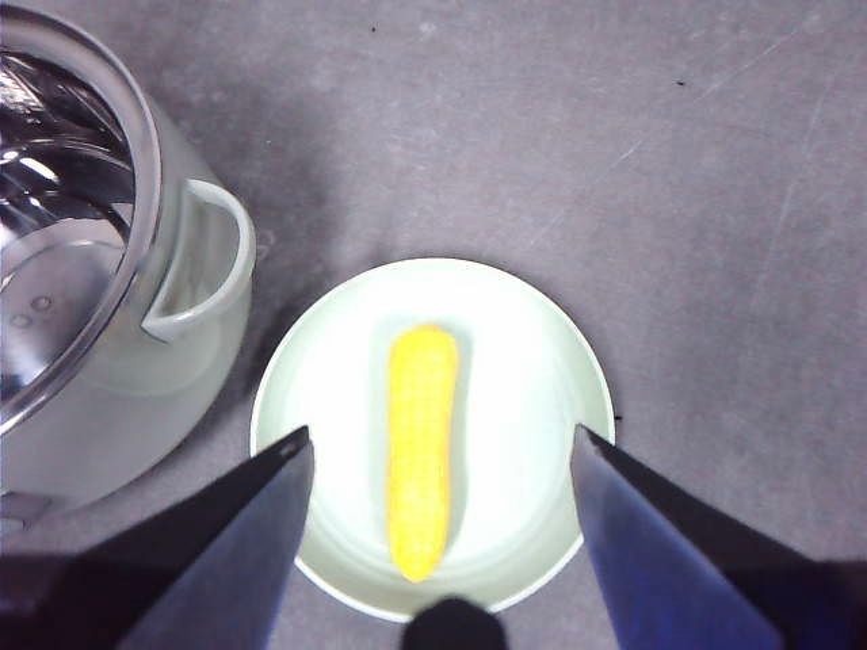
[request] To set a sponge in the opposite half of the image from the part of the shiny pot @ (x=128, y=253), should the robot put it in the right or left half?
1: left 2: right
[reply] 2
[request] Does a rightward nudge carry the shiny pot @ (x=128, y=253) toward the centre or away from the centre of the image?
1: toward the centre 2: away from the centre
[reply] 1
